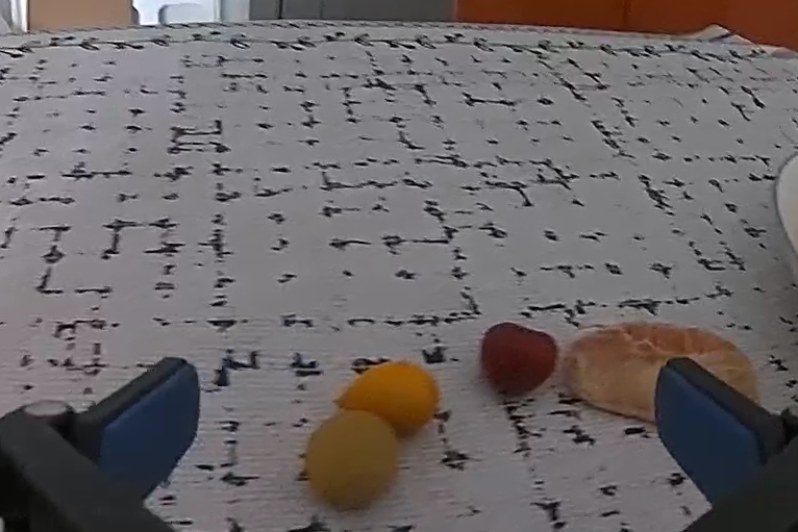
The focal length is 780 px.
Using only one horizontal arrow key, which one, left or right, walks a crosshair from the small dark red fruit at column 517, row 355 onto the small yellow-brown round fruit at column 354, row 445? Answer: left
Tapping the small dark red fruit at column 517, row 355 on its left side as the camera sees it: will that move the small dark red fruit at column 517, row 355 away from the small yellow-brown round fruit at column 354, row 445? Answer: yes
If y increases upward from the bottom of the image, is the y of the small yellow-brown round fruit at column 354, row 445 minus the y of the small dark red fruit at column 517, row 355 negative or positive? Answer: negative
